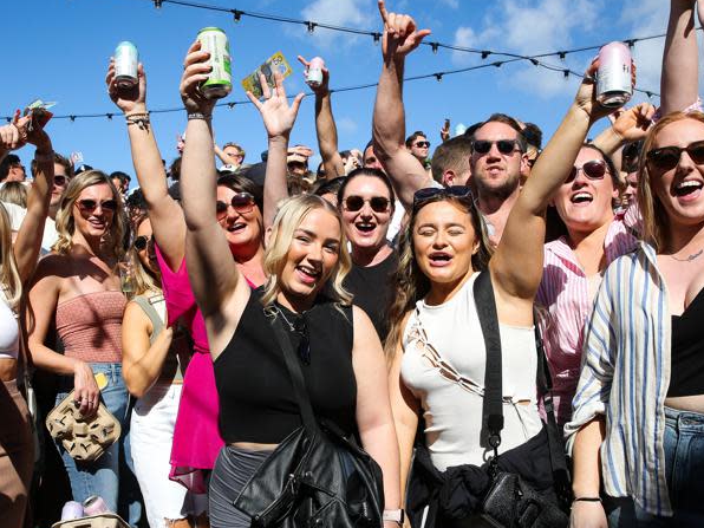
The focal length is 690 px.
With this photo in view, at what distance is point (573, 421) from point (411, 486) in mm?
690

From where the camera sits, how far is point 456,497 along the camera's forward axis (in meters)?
2.52

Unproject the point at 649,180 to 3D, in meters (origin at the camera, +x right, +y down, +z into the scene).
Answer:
(1.10, -0.31, 2.63)

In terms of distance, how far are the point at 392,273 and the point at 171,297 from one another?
1069 mm

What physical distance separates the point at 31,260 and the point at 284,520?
2.63 meters

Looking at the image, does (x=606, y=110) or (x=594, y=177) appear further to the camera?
(x=594, y=177)

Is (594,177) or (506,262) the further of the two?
(594,177)

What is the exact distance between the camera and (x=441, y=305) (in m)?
2.91

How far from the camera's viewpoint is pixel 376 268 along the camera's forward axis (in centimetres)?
373

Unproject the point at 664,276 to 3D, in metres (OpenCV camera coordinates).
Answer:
(1.10, 0.05, 2.49)

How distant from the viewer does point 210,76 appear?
252 cm

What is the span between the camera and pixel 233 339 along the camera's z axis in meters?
2.56

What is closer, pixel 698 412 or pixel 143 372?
pixel 698 412

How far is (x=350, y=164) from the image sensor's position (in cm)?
976

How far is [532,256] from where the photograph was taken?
104 inches

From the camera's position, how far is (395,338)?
2999 mm

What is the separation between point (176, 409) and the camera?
3804 millimetres

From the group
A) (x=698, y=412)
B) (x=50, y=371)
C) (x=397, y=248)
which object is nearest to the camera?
(x=698, y=412)

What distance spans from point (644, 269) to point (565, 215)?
990 mm

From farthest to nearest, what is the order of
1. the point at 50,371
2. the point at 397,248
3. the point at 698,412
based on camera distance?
the point at 50,371 → the point at 397,248 → the point at 698,412

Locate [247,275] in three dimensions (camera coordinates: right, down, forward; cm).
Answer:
(-56, 6, 364)

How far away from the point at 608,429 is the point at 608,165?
59.8 inches

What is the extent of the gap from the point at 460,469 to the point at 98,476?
2482 millimetres
